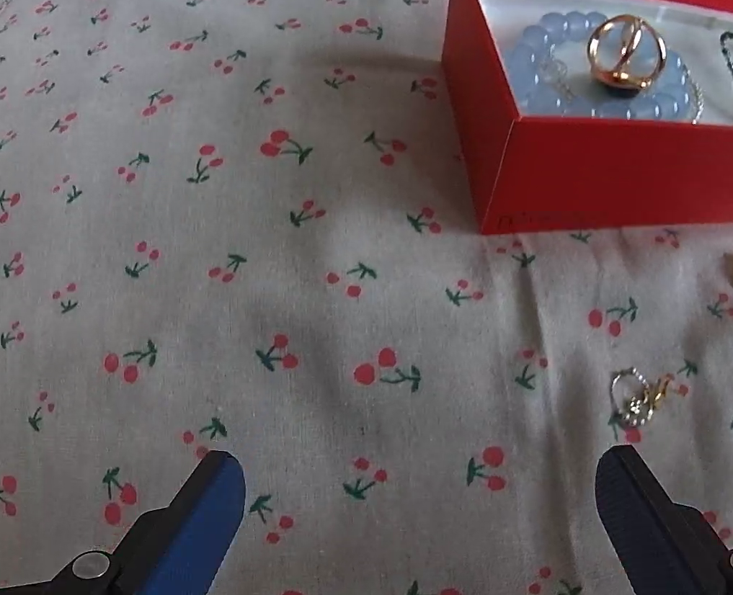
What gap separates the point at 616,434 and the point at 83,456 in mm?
170

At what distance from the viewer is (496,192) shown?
156mm

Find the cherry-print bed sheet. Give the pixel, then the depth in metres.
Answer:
(149,266), 0.171 metres

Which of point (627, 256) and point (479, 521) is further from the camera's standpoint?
point (627, 256)

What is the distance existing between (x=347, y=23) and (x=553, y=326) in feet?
0.526

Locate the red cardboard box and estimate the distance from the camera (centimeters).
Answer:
(661,179), 15.1 centimeters

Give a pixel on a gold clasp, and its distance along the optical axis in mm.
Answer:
[639, 399], 151 mm

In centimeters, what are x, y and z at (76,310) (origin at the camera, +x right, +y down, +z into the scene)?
(-10.3, 0.4, 16.6)

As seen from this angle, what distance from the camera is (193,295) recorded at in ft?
0.543

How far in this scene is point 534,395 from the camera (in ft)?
0.501

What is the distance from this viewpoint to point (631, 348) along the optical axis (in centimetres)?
15.8

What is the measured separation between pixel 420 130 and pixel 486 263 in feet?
0.196

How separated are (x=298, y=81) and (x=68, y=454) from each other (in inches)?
6.42

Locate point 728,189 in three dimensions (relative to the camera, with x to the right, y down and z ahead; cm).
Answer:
(13.0, -4.0, 15.5)

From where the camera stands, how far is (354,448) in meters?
0.148

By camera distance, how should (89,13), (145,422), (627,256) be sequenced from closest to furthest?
(145,422) → (627,256) → (89,13)

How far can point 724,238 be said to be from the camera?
173 mm

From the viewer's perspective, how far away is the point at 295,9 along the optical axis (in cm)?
22.3

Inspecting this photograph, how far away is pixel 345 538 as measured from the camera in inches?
5.42

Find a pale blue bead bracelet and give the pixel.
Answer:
(557, 68)

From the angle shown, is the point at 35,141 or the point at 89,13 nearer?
the point at 35,141

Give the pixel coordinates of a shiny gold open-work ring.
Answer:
(625,54)
